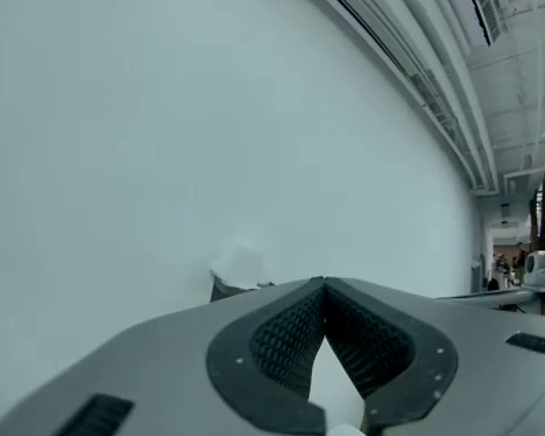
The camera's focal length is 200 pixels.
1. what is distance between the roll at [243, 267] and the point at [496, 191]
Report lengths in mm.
4266 millimeters
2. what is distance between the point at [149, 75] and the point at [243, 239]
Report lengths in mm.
531 millimeters
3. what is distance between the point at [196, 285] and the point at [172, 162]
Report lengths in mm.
320 millimeters
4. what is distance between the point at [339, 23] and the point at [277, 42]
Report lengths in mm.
642 millimeters
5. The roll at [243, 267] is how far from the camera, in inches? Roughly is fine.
23 inches
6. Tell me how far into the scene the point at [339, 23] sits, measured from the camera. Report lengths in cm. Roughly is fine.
87 centimeters
